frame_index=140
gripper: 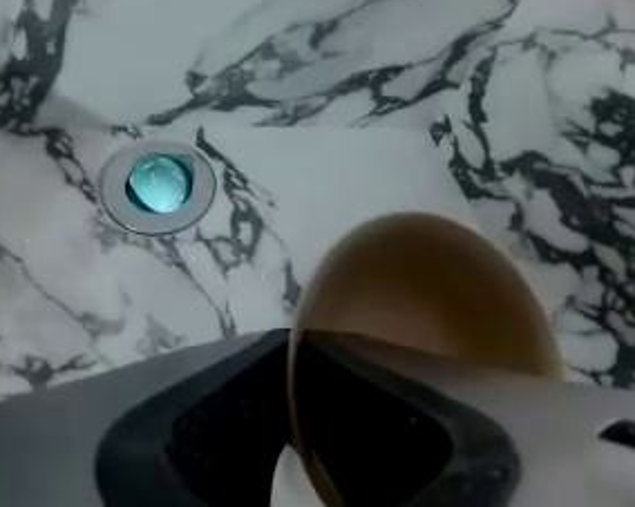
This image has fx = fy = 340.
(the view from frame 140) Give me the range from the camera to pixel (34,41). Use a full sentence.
Pixel (34,41) appears at a camera distance of 10.1 cm.
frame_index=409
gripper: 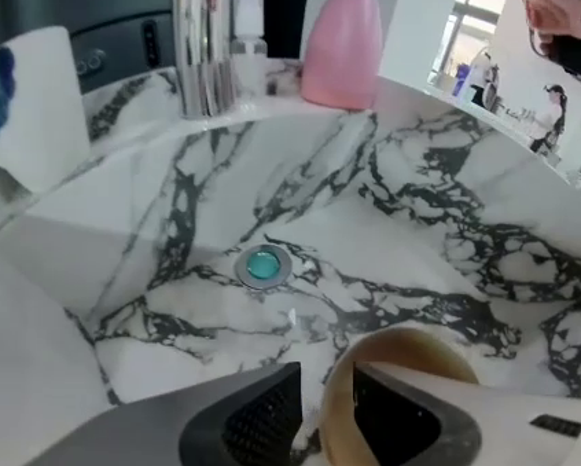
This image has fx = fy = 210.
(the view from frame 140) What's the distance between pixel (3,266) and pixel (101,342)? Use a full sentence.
The estimated distance from pixel (101,342) to pixel (3,266) is 5.9 cm.
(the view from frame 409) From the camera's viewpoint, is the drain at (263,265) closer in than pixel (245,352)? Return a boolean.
false
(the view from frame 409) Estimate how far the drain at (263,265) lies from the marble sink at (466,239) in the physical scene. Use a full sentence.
The direct distance between the marble sink at (466,239) and the drain at (263,265) works out to 24.2 cm.
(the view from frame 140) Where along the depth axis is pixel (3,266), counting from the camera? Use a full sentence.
Looking through the camera, pixel (3,266) is about 11.9 cm away.
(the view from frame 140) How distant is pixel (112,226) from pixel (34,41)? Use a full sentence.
A string stretched from pixel (34,41) to pixel (112,226) would measure 9.5 cm.
